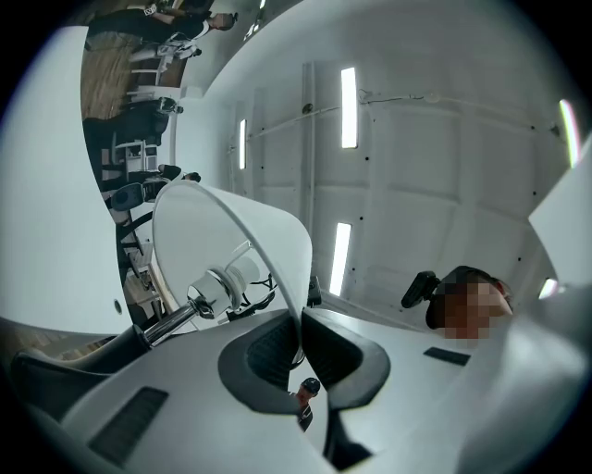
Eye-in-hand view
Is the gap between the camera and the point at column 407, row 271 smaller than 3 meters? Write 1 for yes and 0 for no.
1
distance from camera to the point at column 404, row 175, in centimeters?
180.5 centimeters or so.
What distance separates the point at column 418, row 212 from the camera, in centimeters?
Looks like 182.6 centimeters.
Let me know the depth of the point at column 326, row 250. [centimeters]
The depth is 306.3 centimeters.
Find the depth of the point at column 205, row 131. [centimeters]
Roughly 298.7 centimeters from the viewpoint.
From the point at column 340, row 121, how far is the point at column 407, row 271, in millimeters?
My estimate is 3009 millimeters.
